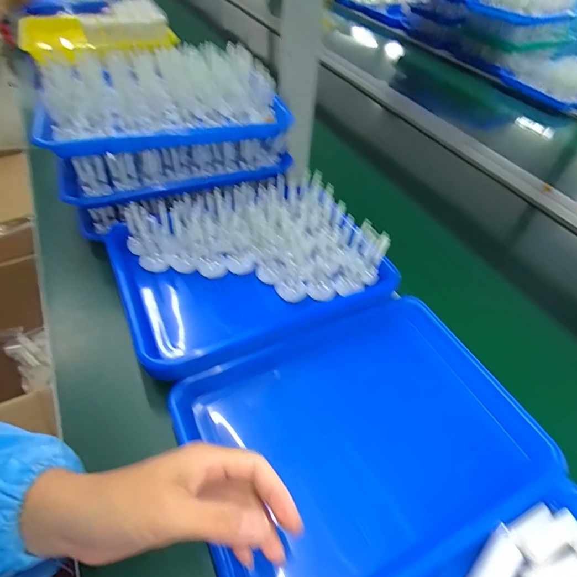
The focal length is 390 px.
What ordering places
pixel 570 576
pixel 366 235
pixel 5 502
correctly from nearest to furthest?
pixel 5 502 < pixel 570 576 < pixel 366 235

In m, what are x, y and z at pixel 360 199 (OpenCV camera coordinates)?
(0.168, -0.208, 0.902)

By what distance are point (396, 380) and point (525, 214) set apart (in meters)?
1.061

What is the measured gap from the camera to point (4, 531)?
238 millimetres

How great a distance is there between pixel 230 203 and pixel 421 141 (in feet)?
3.085

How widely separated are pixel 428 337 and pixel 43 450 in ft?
1.275

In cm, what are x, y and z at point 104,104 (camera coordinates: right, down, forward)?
(-26.6, -26.6, 55.8)

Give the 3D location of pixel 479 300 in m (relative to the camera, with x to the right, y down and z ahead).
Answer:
(0.546, 0.036, 1.104)

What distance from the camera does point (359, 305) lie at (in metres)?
0.468

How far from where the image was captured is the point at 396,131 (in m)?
1.203

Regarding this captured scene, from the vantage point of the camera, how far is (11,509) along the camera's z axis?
23.9cm

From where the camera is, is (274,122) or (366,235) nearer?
(366,235)

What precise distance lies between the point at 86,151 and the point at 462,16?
1358 millimetres

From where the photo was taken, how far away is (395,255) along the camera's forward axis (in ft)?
3.456

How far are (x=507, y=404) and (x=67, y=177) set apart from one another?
0.630m

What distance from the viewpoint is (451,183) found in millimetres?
1349

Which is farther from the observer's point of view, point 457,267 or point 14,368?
point 457,267

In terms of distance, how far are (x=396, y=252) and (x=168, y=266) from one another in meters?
0.701

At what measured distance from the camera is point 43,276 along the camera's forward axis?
0.837 m

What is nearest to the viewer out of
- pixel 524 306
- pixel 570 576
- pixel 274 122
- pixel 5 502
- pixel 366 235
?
pixel 5 502

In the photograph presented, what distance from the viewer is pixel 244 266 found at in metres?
0.521

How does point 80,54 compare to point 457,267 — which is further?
point 457,267

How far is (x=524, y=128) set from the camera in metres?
1.129
